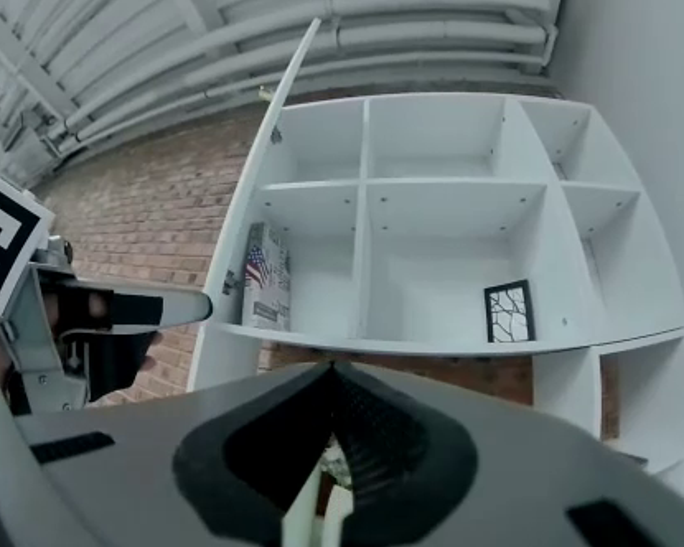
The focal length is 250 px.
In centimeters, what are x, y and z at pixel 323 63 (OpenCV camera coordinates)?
(-8.8, -102.6, 96.0)

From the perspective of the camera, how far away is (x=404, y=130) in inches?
26.06

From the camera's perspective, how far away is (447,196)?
491mm

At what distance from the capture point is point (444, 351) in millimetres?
353

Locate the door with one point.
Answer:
(276, 104)

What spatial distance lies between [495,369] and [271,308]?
0.58 m

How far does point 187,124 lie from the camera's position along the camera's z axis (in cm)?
127.1

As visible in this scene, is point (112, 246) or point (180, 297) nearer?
point (180, 297)

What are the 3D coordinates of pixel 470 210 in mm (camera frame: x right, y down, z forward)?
(297, -139, 522)

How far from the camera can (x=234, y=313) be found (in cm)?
51.8

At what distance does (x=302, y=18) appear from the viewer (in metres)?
0.74

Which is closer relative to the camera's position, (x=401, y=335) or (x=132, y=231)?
(x=401, y=335)

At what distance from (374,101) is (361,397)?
0.71 m

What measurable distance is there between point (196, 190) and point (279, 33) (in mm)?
1060

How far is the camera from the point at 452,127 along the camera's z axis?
2.051ft

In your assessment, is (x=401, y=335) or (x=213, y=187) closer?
(x=401, y=335)

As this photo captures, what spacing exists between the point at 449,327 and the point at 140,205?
4.855ft

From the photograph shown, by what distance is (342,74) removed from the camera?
1.06 meters
